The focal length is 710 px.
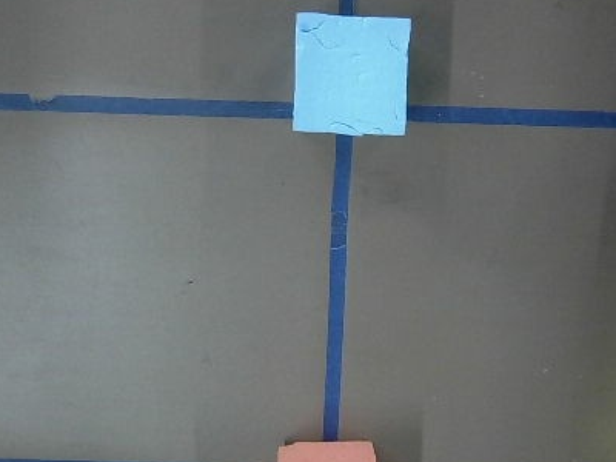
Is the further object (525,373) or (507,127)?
(525,373)

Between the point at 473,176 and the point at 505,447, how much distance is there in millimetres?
184

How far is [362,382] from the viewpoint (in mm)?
465

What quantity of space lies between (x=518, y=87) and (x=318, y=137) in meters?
0.125

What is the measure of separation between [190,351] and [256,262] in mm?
74

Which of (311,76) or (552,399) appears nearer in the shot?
(311,76)

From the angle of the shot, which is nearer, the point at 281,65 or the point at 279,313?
the point at 281,65

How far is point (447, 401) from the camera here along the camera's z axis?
467 millimetres

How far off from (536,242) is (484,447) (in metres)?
0.142

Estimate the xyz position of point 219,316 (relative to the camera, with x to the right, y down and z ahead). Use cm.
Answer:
(-5.7, 5.5, 45.7)

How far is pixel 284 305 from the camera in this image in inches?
17.94

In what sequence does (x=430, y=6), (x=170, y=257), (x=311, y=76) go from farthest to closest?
(x=170, y=257), (x=430, y=6), (x=311, y=76)

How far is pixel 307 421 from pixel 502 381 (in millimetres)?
131

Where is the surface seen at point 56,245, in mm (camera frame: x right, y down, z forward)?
(-158, 9, 449)

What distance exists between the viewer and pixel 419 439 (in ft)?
1.549

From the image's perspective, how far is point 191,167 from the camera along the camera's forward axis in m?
0.440

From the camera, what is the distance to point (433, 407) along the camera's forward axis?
1.535ft

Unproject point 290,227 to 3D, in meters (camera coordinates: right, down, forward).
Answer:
(-0.011, -0.002, 0.446)

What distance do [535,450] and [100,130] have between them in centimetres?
34.9

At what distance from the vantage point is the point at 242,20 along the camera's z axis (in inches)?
16.68

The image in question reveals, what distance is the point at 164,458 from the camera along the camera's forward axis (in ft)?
1.559

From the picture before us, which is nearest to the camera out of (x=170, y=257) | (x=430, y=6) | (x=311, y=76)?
(x=311, y=76)

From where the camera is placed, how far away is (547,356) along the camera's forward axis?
46.1cm
